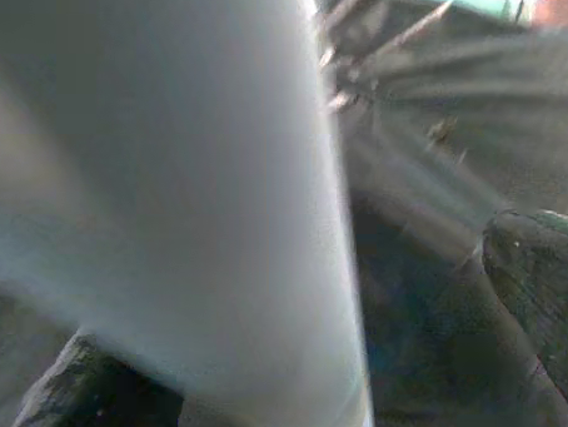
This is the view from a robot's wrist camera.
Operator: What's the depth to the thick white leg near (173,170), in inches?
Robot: 2.8 in.
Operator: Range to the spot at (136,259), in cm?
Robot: 7.8 cm.
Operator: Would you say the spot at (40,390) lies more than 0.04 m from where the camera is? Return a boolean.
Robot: True
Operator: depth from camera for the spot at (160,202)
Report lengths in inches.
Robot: 2.9 in.
